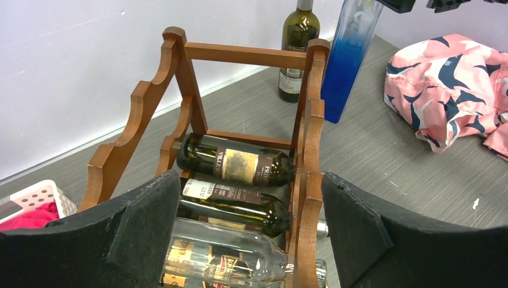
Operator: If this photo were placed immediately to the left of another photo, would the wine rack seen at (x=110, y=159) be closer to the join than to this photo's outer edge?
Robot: no
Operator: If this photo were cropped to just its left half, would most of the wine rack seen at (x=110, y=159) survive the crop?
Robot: yes
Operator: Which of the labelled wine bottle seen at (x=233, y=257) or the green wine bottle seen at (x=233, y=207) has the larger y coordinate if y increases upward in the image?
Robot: the green wine bottle
